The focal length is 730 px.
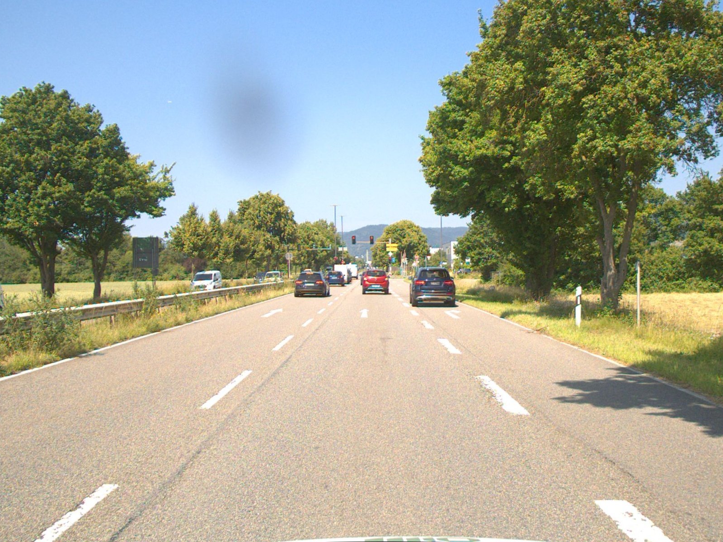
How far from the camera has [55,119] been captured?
4543cm

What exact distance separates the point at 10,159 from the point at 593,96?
36.7 m

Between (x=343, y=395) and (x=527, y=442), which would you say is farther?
(x=343, y=395)

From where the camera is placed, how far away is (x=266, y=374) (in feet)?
35.7

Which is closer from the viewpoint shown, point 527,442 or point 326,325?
point 527,442

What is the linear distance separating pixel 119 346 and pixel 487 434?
32.8 ft

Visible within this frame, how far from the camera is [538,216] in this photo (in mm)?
32377

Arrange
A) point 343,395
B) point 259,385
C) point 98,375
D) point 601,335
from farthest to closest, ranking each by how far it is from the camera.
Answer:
point 601,335
point 98,375
point 259,385
point 343,395

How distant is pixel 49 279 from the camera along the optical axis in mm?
47897

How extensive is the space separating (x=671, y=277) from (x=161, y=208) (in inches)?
1780

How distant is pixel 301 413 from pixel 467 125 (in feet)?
85.4

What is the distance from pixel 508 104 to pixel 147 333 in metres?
12.8

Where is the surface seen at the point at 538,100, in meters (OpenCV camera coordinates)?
(4.67, -4.28, 19.09)

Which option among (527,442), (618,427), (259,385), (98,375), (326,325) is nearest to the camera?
(527,442)

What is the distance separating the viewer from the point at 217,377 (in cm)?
1073

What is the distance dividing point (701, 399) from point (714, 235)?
203 ft

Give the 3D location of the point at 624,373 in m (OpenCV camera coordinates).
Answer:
(3.97, 1.47, 10.91)

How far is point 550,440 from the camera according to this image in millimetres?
6610

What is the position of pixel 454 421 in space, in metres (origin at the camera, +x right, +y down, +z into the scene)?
(0.95, 1.47, 7.43)

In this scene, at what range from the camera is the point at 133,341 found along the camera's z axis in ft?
51.9

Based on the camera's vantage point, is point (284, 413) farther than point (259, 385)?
No

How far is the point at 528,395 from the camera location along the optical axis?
29.3 feet

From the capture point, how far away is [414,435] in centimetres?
688
